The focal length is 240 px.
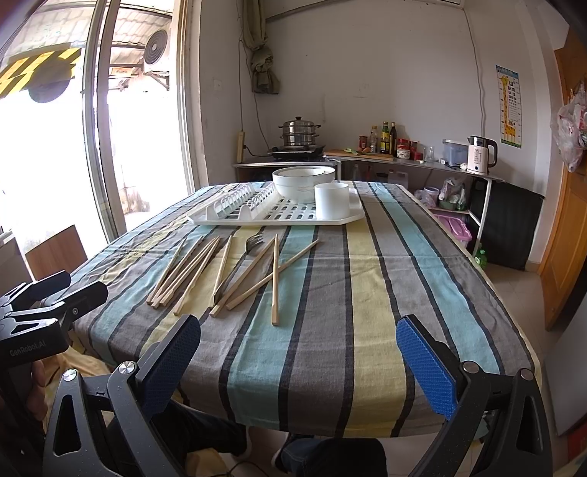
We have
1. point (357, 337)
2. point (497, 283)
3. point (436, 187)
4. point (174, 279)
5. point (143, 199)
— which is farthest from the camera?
point (143, 199)

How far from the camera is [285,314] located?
0.239 m

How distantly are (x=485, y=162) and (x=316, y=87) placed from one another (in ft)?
4.466

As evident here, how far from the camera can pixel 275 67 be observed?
1.616m

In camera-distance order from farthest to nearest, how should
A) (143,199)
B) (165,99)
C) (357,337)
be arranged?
(143,199), (165,99), (357,337)

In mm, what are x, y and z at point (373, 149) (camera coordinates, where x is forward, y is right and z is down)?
(1626, 601, -679)

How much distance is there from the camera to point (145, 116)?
2.244 meters

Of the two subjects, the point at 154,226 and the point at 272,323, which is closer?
the point at 272,323

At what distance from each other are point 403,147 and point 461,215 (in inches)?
26.86

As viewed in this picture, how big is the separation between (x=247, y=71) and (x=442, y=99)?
1.513 metres

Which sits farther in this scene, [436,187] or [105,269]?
[436,187]

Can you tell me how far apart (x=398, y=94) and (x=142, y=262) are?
187.8 cm

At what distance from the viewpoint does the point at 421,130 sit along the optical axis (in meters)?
1.454

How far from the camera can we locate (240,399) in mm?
159

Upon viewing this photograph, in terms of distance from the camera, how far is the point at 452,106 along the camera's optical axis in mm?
1274

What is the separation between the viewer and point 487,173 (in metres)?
1.041

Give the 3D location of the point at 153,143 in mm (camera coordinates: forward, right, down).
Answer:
(2375, -1726, -1187)

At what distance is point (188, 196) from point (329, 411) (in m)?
0.789

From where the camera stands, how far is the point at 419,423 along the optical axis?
13.2 centimetres

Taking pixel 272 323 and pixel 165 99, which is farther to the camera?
pixel 165 99

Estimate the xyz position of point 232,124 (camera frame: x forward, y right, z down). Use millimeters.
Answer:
(1494, -429, -806)

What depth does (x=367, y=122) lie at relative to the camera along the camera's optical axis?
1599 millimetres
